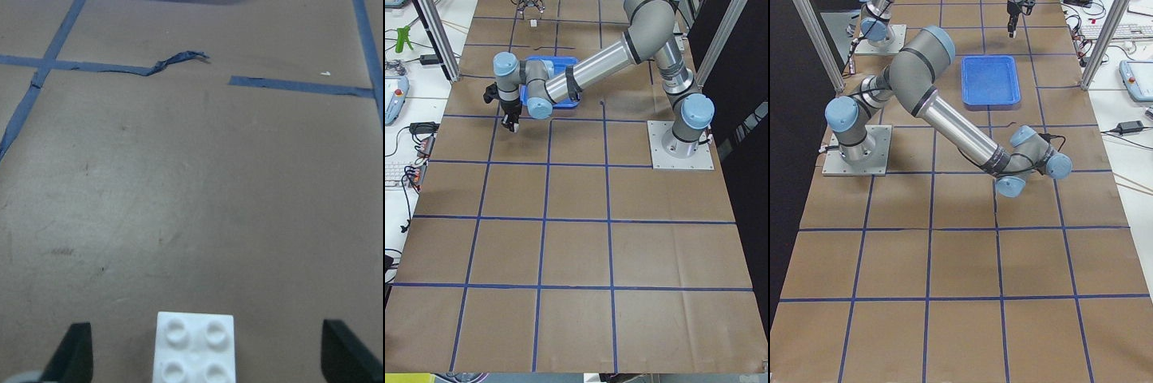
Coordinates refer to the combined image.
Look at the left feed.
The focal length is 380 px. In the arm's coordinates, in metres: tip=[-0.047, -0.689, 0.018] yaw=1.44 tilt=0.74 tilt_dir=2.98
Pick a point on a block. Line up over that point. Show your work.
Block: at (194, 362)
Where the gripper would land: (204, 330)
Offset right in the picture ~ -0.005 m
Offset up in the picture ~ -0.015 m
Picture right, in the arm's axes = (cos(yaw), sin(yaw)) = (cos(1.44), sin(1.44)) = (0.130, 0.991)
Picture up, in the arm's axes = (-sin(yaw), cos(yaw)) = (-0.991, 0.130)
Move = offset right * picture right + offset up * picture up = -0.005 * (0.130, 0.991) + (-0.015) * (-0.991, 0.130) = (0.014, -0.007) m
New position = tip + move = (-0.047, -0.689) + (0.014, -0.007) = (-0.033, -0.696) m
Length of the move = sqrt(0.014**2 + (-0.007)**2) = 0.016 m
Already lined up (within 0.02 m)? 0.016 < 0.02, so yes
